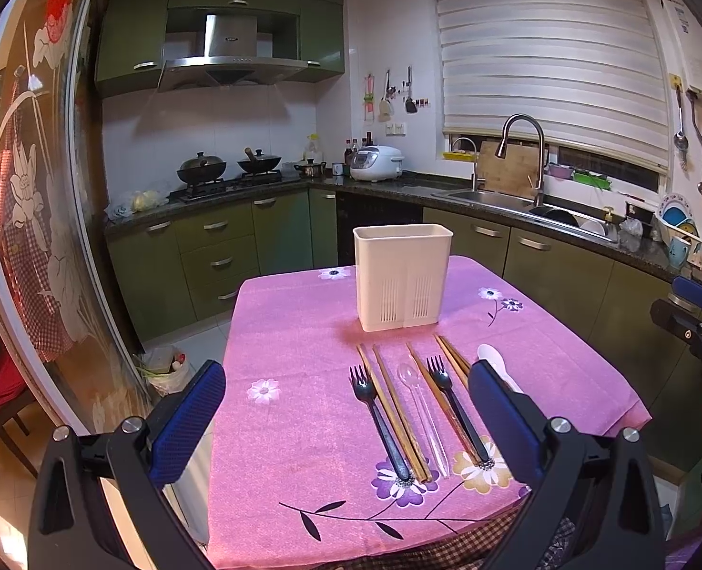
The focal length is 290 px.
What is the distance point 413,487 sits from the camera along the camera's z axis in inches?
9.00

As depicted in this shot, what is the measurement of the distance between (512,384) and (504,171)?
1.364 metres

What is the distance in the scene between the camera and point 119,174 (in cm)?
137.6

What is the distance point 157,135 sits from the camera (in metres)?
1.463

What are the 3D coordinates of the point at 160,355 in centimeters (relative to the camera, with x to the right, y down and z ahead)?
(-88.8, 33.1, 114.1)

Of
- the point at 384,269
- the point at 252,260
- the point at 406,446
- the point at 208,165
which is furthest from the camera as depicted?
the point at 252,260

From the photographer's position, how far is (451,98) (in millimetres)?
1474

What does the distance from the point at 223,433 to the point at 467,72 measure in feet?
6.443

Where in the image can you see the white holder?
(402, 277)

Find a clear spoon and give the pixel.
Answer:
[424,416]

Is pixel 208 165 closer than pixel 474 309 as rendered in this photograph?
No

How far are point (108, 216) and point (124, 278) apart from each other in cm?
38.8

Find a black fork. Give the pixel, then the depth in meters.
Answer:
(379,427), 0.300 meters

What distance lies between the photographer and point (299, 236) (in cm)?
188.7

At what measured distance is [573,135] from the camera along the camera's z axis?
102.3 cm

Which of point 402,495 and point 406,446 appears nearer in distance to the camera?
point 402,495

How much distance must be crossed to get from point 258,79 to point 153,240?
4.438 feet

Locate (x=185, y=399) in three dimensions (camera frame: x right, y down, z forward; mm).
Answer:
(-55, 38, 81)

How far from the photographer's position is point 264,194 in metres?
1.623

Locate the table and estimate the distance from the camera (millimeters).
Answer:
[272, 313], 523 millimeters

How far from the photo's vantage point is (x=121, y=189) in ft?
4.656
